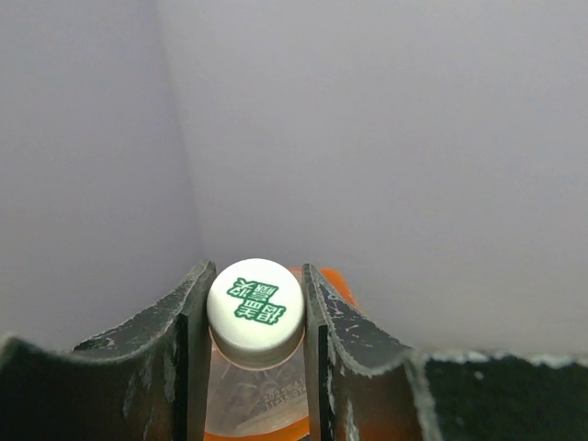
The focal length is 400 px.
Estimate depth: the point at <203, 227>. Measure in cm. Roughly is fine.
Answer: 62 cm
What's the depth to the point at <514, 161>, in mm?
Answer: 427 mm
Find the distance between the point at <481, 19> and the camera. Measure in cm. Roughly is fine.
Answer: 39 cm
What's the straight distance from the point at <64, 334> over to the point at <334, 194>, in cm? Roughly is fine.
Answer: 35 cm
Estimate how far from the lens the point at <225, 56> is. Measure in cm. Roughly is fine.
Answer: 49 cm
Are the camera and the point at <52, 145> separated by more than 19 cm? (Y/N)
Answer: Y
